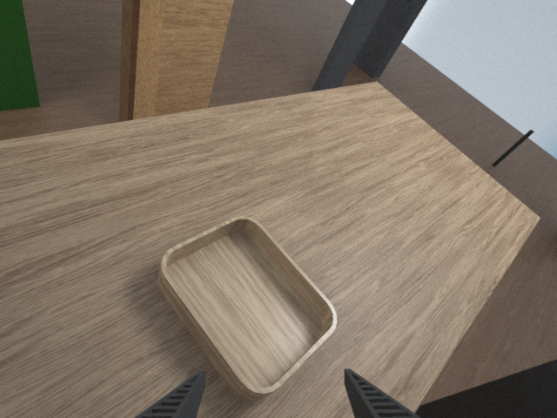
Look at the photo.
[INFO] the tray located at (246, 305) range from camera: 389 mm
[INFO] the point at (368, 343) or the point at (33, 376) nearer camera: the point at (33, 376)
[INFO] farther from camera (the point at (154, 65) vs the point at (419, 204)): the point at (154, 65)
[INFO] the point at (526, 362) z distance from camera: 1670 mm
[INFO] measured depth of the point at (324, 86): 2568 mm
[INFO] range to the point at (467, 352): 1579 mm
